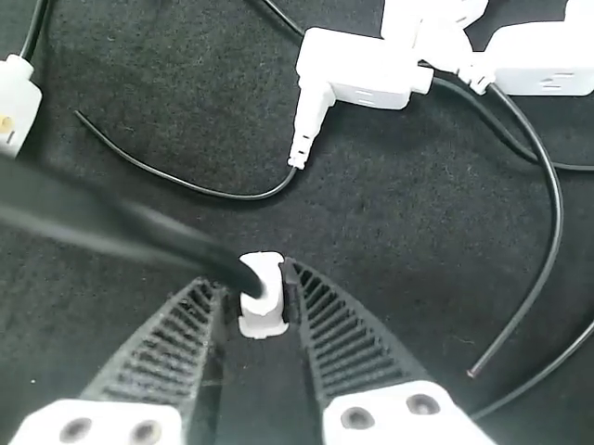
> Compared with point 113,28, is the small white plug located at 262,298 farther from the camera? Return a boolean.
false
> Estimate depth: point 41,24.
Approximately 0.222 m.
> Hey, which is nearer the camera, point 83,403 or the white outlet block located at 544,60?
Point 83,403 is closer.
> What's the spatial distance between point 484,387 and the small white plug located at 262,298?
About 0.111 m.
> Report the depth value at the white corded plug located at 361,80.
About 0.177 m.
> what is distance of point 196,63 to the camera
Estimated at 0.211 m.
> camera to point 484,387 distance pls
Around 0.170 m.
